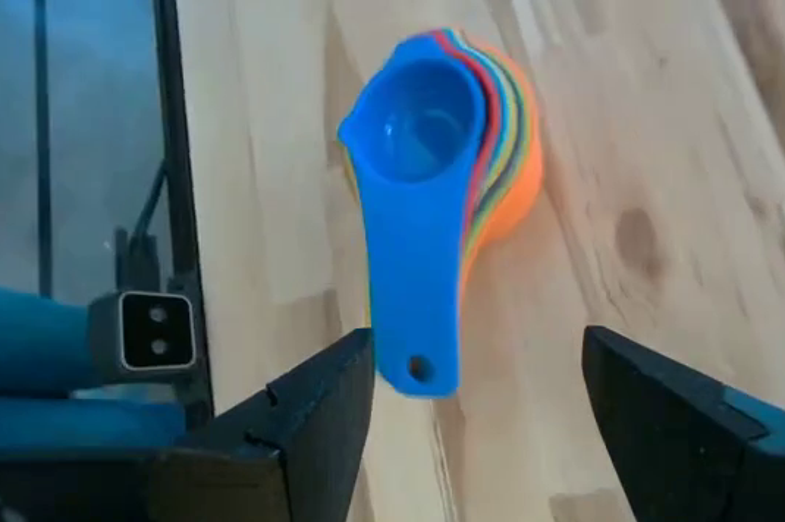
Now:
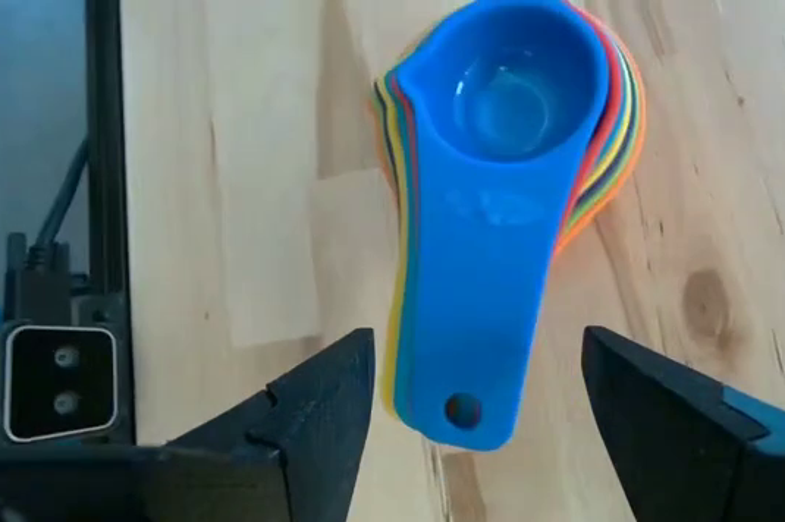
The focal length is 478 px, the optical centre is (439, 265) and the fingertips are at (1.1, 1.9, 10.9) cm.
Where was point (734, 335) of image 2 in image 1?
[659, 261]
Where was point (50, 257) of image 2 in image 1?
[144, 245]
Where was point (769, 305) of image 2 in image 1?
[689, 233]
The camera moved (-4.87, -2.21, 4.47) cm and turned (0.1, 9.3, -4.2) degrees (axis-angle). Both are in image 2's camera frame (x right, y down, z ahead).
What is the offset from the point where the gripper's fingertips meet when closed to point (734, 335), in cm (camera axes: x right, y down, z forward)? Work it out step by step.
Match in image 1: (659, 261)
Lens distortion: small
Corrected for the turn = (659, 261) rotated by (-0.1, -9.3, 4.2) degrees = (571, 274)
Parallax in x = 571 - 734 = -163 px
Pixels from centre = 571 - 439 = 132 px
Depth = (focal length * move right - pixels from centre * move ahead) / parallax = (478 * (-4.87) - 132 * 4.47) / (-163) = (-2327.86 - 590.04) / (-163) = -2917.9 / (-163) = 17.9 cm
Right of the camera = (x - centre x) * depth / focal length = (734 - 439) * 17.9 / 478 = 11.0 cm
Down from the camera = (y - centre y) * depth / focal length = (335 - 265) * 17.9 / 478 = 2.6 cm
From the fingertips = (right, down, depth) - fingertips = (11.0, 2.6, 17.9) - (1.1, 1.9, 10.9) = (9.9, 0.7, 7.0) cm
Between the fingers? no
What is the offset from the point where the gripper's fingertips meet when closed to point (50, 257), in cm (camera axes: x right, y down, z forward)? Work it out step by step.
Match in image 1: (144, 245)
Lens distortion: small
Corrected for the turn = (144, 245) rotated by (-0.1, -9.3, 4.2) degrees = (27, 216)
Parallax in y = 216 - 257 = -41 px
Pixels from centre = 216 - 265 = -49 px
Depth = (focal length * move down - pixels from centre * move ahead) / parallax = (478 * (-2.21) - (-49) * 4.47) / (-41) = (-1056.38 - (-219.03)) / (-41) = -837.35 / (-41) = 20.4 cm
Right of the camera: about -16.8 cm
Down from the camera: about -0.3 cm
From the fingertips = (right, down, depth) - fingertips = (-16.8, -0.3, 20.4) - (1.1, 1.9, 10.9) = (-17.9, -2.2, 9.5) cm
Between the fingers? no
